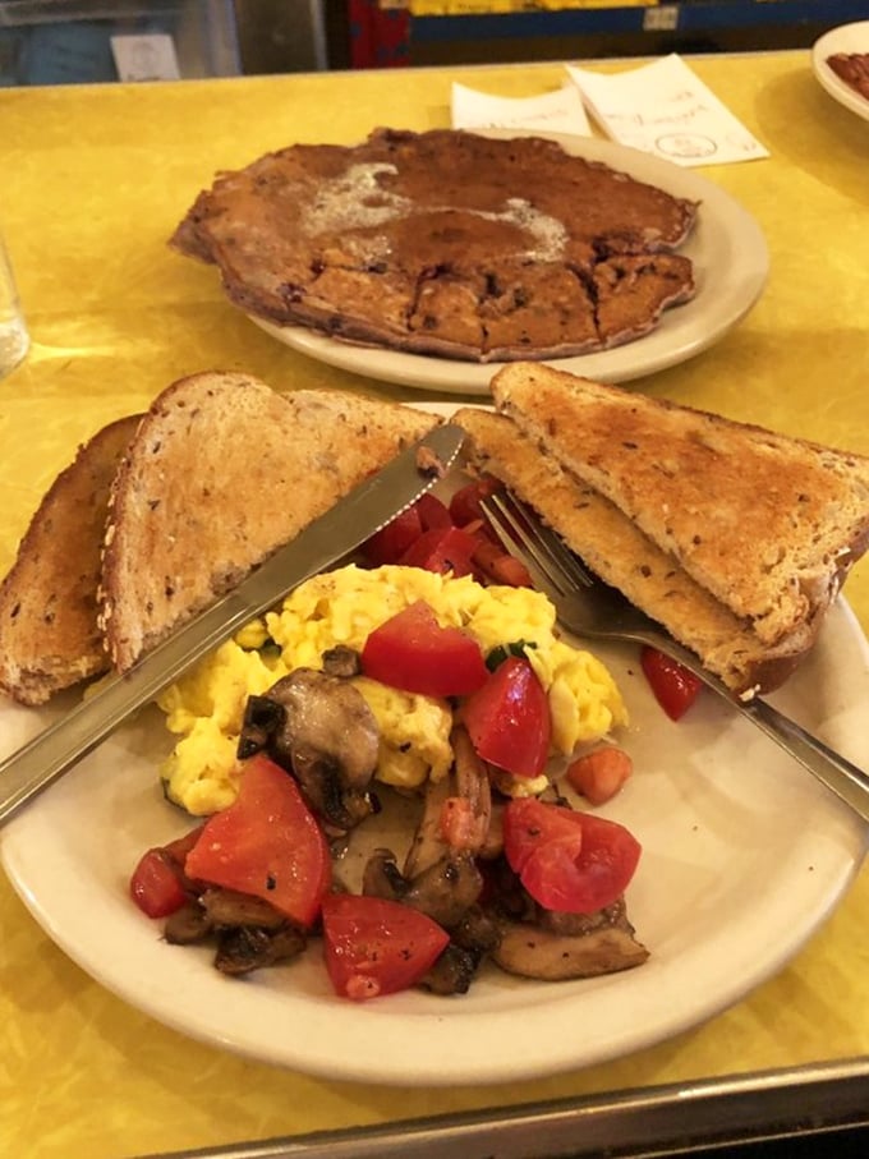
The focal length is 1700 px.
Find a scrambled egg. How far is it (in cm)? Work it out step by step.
Location: (392, 711)
Opposite edges: (162, 707), (599, 661)
Apparent size = sqrt((599 - 162)^2 + (707 - 661)^2) = 439 px
Physical size ≈ 12.5 cm
Distance from the camera = focal length * physical size / apparent size = 1700 * 12.5 / 439 = 48.4 cm
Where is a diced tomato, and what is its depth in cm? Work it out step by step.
Location: (266, 845)
Opposite edges: (242, 776), (308, 925)
Apparent size = sqrt((308 - 242)^2 + (925 - 776)^2) = 163 px
Physical size ≈ 4.2 cm
Distance from the camera = focal length * physical size / apparent size = 1700 * 4.2 / 163 = 43.8 cm
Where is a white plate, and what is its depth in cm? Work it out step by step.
Location: (666, 345)
Opposite edges: (294, 349), (762, 242)
Apparent size = sqrt((762 - 294)^2 + (349 - 242)^2) = 480 px
Physical size ≈ 18.3 cm
Distance from the camera = focal length * physical size / apparent size = 1700 * 18.3 / 480 = 64.8 cm
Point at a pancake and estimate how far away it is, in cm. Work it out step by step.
Location: (447, 244)
Opposite edges: (179, 225), (689, 260)
Apparent size = sqrt((689 - 179)^2 + (260 - 225)^2) = 511 px
Physical size ≈ 20.3 cm
Distance from the camera = focal length * physical size / apparent size = 1700 * 20.3 / 511 = 67.5 cm
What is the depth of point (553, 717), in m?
0.48
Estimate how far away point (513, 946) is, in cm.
43.8
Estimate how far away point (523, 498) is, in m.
0.56
